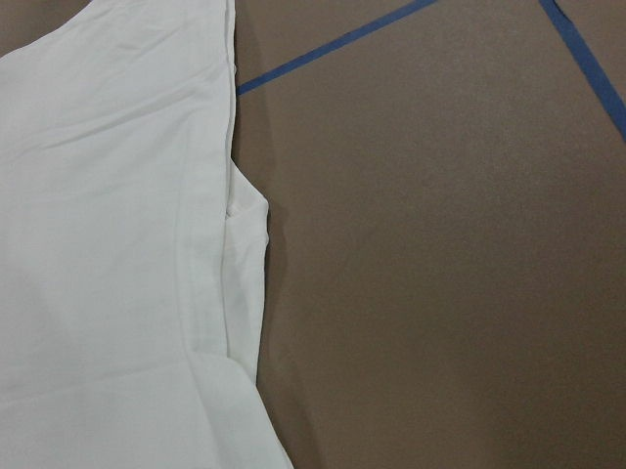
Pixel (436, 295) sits 26 cm from the camera.
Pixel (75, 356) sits 33 cm from the camera.
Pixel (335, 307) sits 28 cm from the camera.
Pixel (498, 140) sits 27 cm from the camera.
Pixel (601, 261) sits 23 cm from the camera.
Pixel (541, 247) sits 24 cm from the camera.
